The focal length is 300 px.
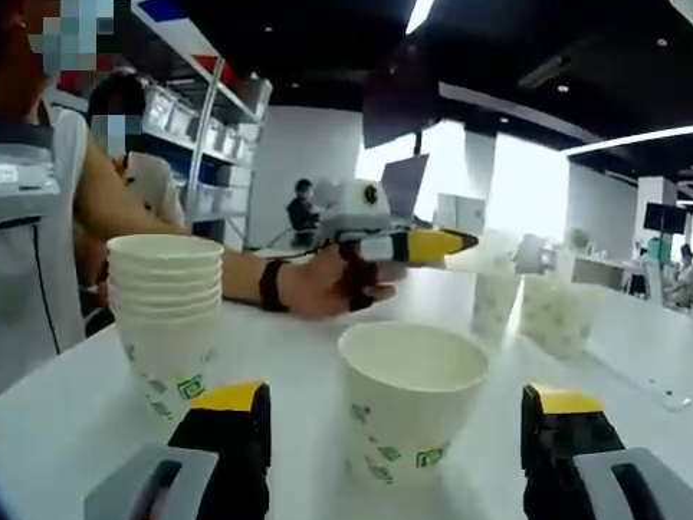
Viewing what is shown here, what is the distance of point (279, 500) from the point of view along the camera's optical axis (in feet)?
0.390

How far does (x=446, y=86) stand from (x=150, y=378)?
4390 mm

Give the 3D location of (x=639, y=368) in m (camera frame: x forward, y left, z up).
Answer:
(0.232, -0.360, -0.146)

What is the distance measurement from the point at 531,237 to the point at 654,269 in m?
2.028

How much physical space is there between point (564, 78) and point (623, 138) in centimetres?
153.2

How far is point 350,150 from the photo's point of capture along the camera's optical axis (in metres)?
4.686

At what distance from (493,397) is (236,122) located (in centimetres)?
381.5

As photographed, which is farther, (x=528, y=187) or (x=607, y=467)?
(x=528, y=187)

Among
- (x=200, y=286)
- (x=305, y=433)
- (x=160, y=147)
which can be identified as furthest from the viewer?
(x=160, y=147)

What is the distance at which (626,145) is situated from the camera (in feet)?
10.462

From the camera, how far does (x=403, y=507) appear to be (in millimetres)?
119

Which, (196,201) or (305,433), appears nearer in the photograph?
(305,433)

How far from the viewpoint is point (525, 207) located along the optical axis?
4561 millimetres

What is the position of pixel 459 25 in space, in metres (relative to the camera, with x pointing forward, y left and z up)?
(2.223, -1.027, 2.358)

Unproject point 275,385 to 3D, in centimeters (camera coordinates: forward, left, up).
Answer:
(23.1, 6.1, -10.2)

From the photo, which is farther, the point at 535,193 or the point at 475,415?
the point at 535,193

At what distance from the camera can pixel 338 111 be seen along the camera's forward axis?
4.641 metres

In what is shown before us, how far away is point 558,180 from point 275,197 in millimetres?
5026

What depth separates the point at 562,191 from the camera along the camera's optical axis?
447.4 centimetres

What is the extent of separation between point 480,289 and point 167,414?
1.242ft

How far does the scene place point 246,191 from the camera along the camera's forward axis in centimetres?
371.0

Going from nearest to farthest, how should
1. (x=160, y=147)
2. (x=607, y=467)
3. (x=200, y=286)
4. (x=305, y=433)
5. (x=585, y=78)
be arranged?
1. (x=607, y=467)
2. (x=200, y=286)
3. (x=305, y=433)
4. (x=160, y=147)
5. (x=585, y=78)

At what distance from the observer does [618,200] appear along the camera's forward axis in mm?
4340
